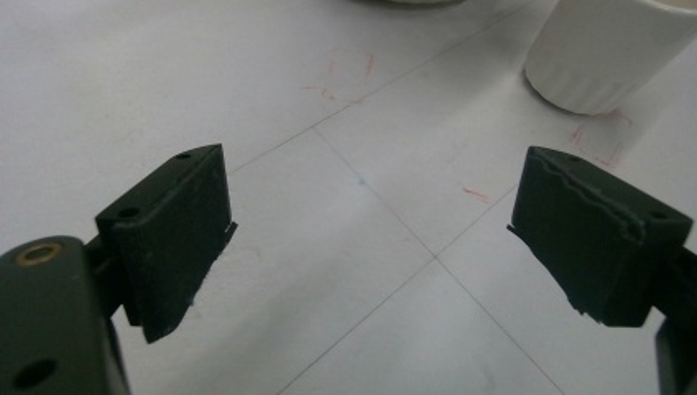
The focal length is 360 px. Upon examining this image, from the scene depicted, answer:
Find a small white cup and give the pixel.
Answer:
(595, 50)

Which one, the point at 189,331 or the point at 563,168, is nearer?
the point at 563,168

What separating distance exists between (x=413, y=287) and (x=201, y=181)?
0.337 feet

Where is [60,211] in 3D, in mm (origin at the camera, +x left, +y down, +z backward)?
(127, 6, -156)

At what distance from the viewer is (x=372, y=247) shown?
0.530 ft

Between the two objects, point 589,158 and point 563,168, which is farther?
point 589,158

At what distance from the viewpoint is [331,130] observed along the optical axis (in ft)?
0.629

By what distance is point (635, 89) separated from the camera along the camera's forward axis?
192 mm

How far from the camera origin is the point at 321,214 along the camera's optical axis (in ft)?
0.549

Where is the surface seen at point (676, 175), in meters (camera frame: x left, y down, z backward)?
(-0.182, -0.013, -0.197)

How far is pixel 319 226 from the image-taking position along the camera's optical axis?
0.539ft

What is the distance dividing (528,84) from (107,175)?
0.241 metres

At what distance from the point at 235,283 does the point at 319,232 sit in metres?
0.042

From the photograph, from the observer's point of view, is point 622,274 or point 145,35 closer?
point 622,274

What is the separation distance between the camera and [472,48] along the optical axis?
0.233 metres

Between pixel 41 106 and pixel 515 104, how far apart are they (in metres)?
0.260

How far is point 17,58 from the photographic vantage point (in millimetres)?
196

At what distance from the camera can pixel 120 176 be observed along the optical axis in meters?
0.167
